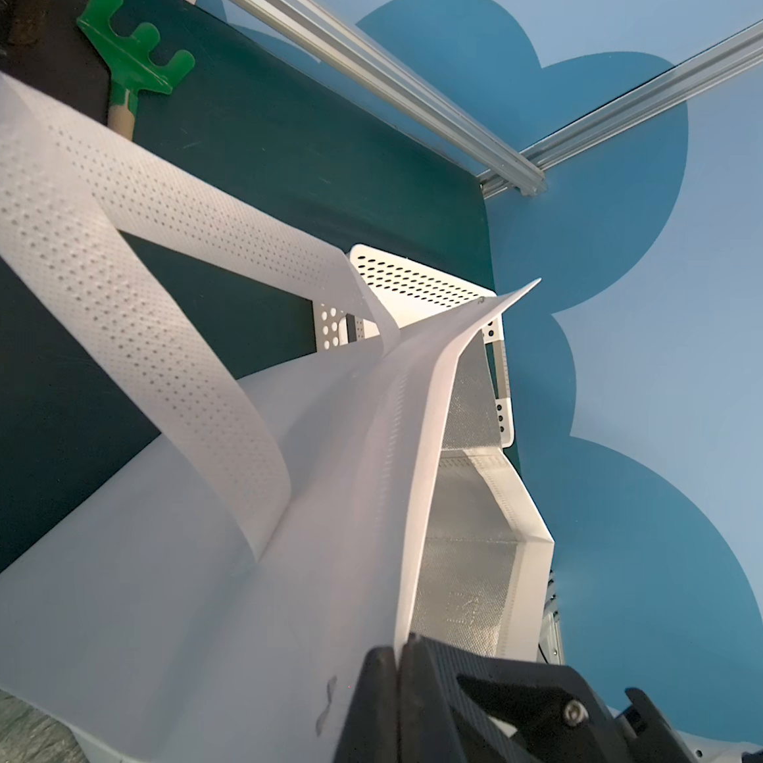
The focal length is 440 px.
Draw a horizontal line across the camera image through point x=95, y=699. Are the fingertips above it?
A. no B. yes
B.
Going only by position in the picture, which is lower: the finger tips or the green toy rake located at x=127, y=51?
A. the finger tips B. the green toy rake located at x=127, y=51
A.
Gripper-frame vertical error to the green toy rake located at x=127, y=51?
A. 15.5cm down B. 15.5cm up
B.
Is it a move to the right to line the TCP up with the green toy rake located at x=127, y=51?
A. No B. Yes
A.
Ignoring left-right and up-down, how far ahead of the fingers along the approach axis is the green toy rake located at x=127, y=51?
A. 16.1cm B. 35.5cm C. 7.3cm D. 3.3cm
B.
